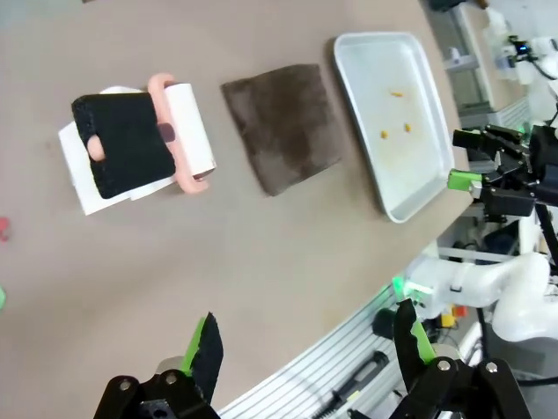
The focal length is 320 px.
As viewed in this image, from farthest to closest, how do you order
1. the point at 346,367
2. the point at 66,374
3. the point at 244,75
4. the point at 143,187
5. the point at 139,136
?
the point at 346,367
the point at 244,75
the point at 66,374
the point at 143,187
the point at 139,136

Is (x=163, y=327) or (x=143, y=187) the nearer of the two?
(x=143, y=187)

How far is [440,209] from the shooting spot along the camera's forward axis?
69.6 centimetres

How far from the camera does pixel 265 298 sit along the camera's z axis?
44.9cm

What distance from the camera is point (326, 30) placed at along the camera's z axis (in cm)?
50.2

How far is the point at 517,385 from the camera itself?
0.217ft

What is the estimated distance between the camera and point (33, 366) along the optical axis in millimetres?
275

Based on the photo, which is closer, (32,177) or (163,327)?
(32,177)

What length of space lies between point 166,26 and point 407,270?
80.7cm

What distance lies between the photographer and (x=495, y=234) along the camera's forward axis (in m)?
1.970

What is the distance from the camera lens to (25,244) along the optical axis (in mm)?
278

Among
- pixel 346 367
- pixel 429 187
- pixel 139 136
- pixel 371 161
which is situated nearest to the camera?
pixel 139 136

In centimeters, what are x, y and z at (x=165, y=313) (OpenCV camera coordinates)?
(-14.4, 13.1, 37.1)

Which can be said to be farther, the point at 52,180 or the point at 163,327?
the point at 163,327

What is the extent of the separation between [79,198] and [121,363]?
21.0 centimetres

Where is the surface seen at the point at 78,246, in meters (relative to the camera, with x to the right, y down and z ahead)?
(-0.229, 0.042, 0.315)

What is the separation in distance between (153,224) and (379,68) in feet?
1.666

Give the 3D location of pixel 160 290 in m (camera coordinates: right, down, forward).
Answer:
(-0.147, 0.099, 0.369)

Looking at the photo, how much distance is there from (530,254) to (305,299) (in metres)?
0.646

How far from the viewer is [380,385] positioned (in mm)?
792

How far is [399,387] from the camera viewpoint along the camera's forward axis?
2.800 feet

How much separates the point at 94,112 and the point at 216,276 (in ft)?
0.876

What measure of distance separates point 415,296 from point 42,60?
96.2cm
